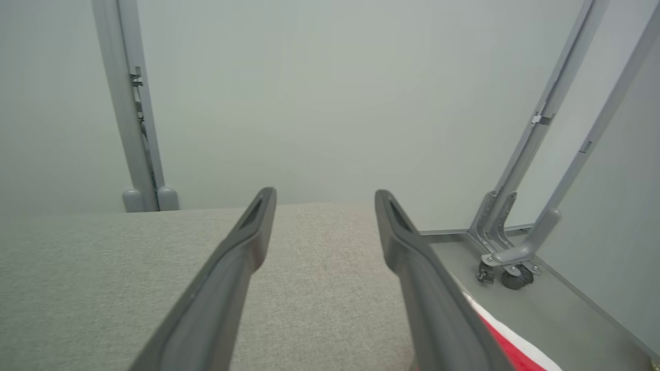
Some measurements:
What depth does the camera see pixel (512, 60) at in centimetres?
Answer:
about 57.1 cm
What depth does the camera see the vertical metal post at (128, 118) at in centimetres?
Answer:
about 48.3 cm
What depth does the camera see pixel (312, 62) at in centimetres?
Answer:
about 51.2 cm
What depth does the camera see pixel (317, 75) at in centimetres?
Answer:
about 52.3 cm
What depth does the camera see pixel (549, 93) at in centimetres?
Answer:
about 63.2 cm
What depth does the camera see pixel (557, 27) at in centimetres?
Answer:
about 55.0 cm
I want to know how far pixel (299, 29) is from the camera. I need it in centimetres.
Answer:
about 48.2 cm
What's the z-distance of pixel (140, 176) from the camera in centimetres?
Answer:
about 53.8 cm
